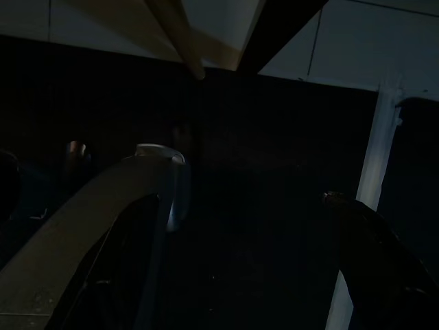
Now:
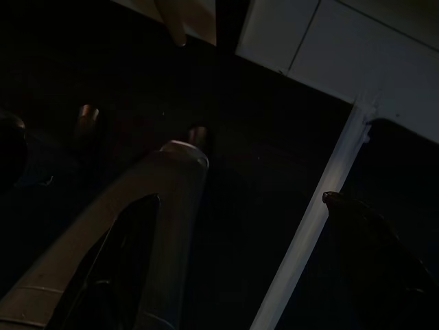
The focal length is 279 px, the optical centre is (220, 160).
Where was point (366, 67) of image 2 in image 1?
[383, 53]
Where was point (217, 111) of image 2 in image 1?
[249, 131]
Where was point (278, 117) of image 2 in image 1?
[308, 123]
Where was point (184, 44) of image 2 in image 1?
[204, 76]
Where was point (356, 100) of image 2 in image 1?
[380, 87]
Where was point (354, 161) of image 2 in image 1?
[392, 146]
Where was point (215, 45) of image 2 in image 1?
[234, 70]
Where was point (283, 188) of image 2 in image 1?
[328, 187]
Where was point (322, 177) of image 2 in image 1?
[363, 168]
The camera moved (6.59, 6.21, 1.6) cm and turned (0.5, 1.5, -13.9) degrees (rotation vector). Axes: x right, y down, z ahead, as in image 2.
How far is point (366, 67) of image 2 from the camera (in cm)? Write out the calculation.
Match in image 1: (383, 53)
Lens distortion: small
Without the rotation = (383, 53) rotated by (-0.5, -1.5, 13.9) degrees = (393, 98)
Disparity in y = 98 - 67 = 31 px
Pixels from centre = 98 - 160 = -62 px
Depth = (focal length × move down - pixels from centre × move ahead) / disparity = (279 × 6.21 - (-62) × 1.6) / 31 = (1732.59 - (-99.2)) / 31 = 1831.79 / 31 = 59.1 cm
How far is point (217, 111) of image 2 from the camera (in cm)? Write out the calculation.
Match in image 1: (249, 131)
Lens distortion: small
Without the rotation = (249, 131) rotated by (-0.5, -1.5, 13.9) degrees = (247, 140)
Disparity in x = 247 - 217 = 30 px
Pixels from centre = 247 - 220 = 27 px
Depth = (focal length × move right - pixels from centre × move ahead) / disparity = (279 × 6.59 - 27 × 1.6) / 30 = (1838.61 - 43.2) / 30 = 1795.41 / 30 = 59.8 cm
